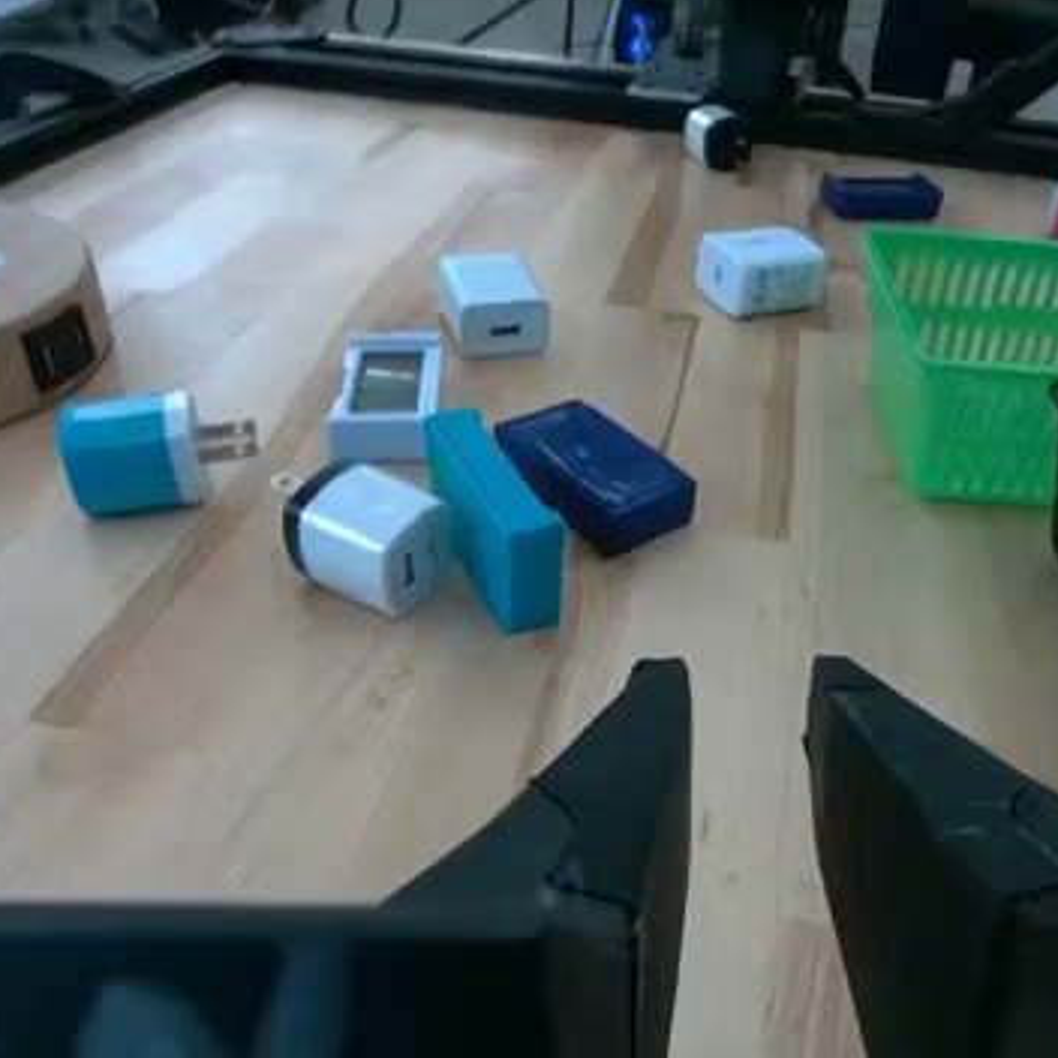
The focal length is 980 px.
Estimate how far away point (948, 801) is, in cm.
7.1
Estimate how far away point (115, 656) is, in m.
0.243
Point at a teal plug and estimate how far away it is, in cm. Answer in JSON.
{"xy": [130, 452], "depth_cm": 27.4}
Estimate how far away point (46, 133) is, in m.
0.513
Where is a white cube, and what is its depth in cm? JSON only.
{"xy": [371, 539], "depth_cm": 24.6}
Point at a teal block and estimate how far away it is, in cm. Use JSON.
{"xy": [491, 518], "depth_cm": 24.8}
